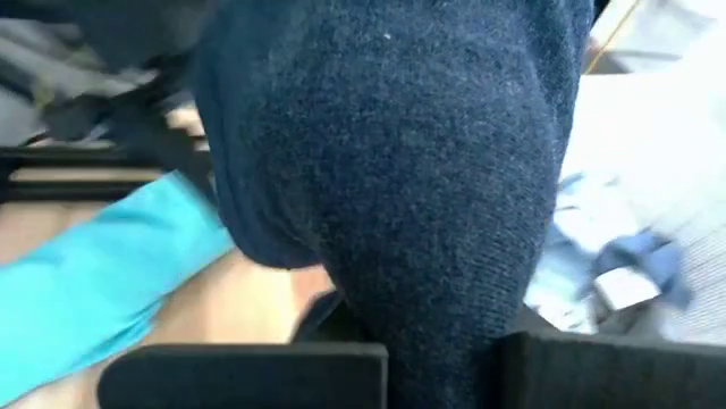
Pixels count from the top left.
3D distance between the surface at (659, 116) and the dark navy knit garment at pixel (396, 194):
21.3 inches.
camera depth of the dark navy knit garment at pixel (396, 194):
2.4 inches.
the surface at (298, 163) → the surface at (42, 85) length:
8.6 inches.
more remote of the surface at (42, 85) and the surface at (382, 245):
The surface at (42, 85).
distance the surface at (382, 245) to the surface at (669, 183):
21.1 inches.
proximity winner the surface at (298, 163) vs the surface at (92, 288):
The surface at (298, 163).
